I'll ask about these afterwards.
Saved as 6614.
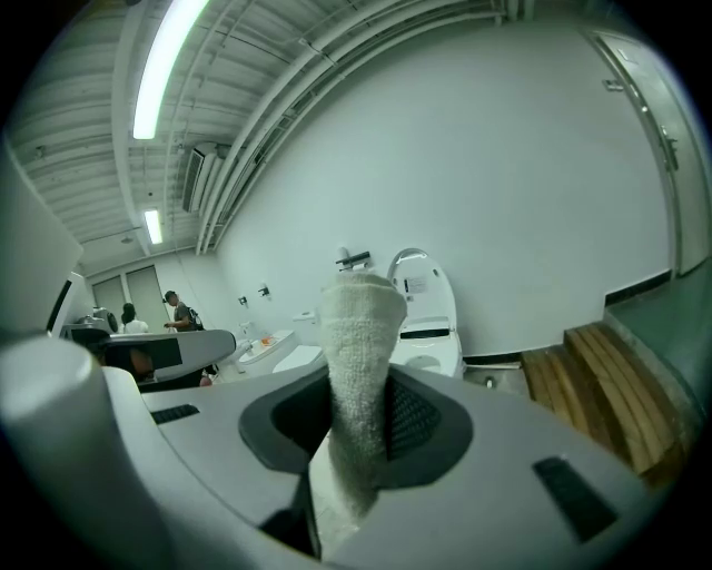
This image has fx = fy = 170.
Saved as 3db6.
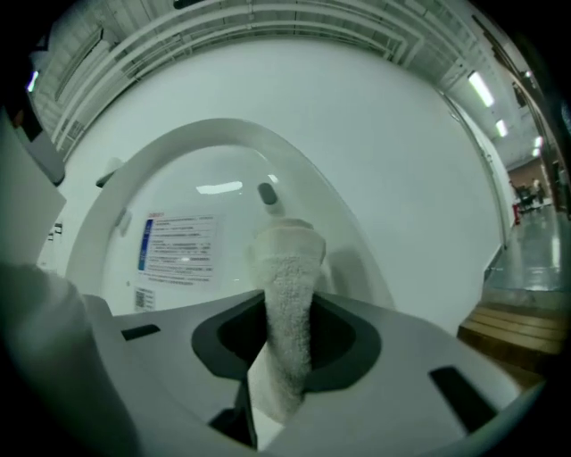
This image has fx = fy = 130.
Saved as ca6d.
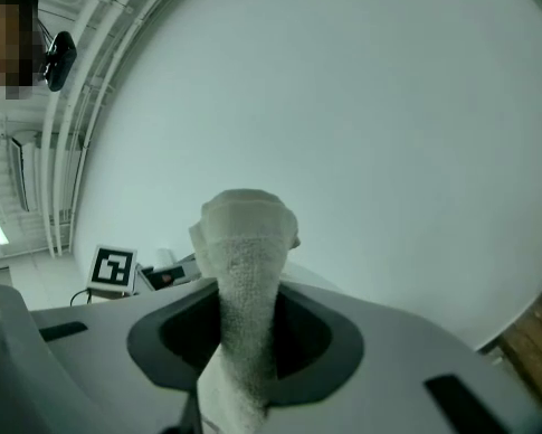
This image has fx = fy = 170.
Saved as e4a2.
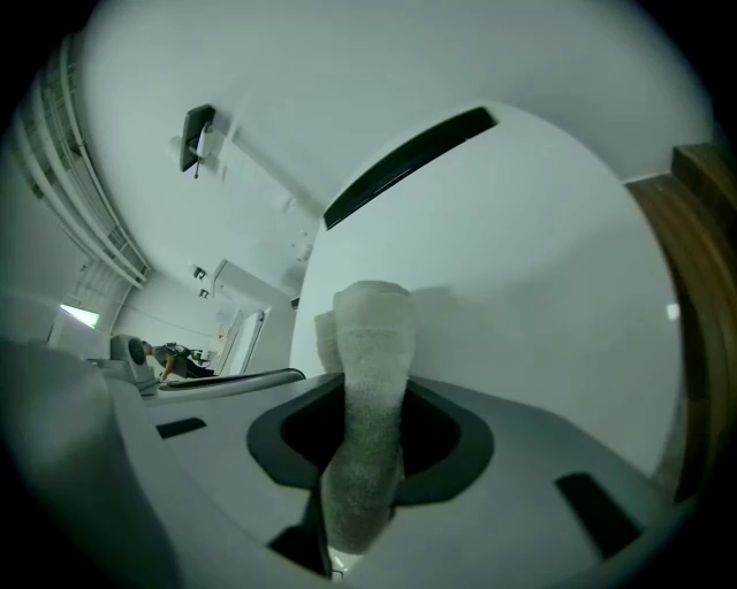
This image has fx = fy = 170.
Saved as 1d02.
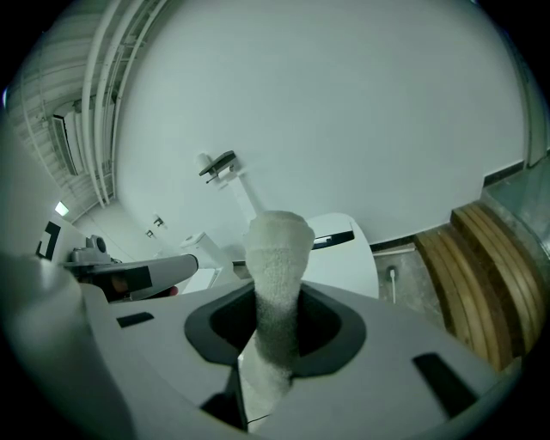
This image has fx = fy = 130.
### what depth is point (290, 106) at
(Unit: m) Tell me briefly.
Estimated at 0.523m.

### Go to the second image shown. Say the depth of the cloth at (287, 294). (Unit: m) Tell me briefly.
Close to 0.082m.

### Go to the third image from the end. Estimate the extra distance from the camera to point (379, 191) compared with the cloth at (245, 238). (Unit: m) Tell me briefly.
It's 0.348m deeper.

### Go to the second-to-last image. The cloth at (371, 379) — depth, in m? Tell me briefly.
Roughly 0.082m from the viewpoint.

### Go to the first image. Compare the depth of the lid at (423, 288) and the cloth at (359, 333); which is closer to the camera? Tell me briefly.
It looks like the cloth is nearer.

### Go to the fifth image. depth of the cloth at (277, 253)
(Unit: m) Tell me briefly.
Estimated at 0.086m.

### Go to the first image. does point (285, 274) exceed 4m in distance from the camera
no

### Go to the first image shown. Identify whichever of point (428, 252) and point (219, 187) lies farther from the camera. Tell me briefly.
Looks like point (219, 187).

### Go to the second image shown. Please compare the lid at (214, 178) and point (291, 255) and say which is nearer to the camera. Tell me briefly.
Point (291, 255) is in front.

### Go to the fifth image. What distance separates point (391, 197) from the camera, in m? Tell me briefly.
Its depth is about 0.605m.

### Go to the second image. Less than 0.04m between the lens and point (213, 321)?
no

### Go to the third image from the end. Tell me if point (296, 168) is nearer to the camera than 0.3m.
no

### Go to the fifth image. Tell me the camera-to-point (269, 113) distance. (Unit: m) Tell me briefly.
It's roughly 0.569m from the lens.

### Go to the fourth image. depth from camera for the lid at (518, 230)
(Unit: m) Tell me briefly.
About 0.091m from the camera.

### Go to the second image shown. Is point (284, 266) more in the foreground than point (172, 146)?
yes

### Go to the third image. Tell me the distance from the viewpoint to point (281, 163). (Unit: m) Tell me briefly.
Approximately 0.510m.

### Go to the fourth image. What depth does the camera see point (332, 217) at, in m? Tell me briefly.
About 0.292m.

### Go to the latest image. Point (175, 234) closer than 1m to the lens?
no

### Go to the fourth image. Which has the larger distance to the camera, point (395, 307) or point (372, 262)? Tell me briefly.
point (372, 262)

